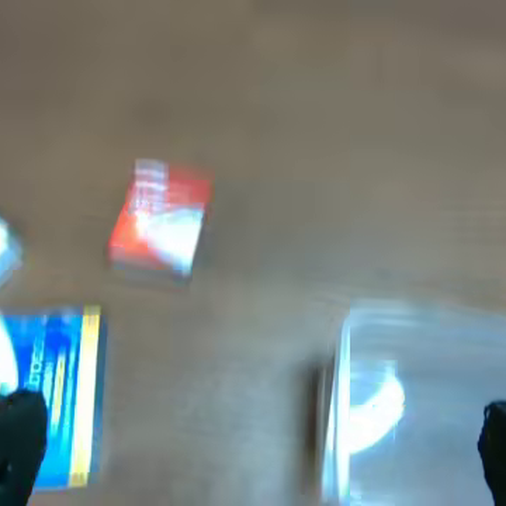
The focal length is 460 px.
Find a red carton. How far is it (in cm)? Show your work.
Location: (155, 234)
Edges: (122, 208), (199, 229)
Size in the image = sqrt((199 - 122)^2 + (229 - 208)^2) = 80 px
Real size: about 6.8 cm
Depth = focal length * real size / size in the image = 460 * 6.8 / 80 = 39.1 cm
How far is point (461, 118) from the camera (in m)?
0.505
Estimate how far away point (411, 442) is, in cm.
35.4
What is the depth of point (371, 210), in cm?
44.4
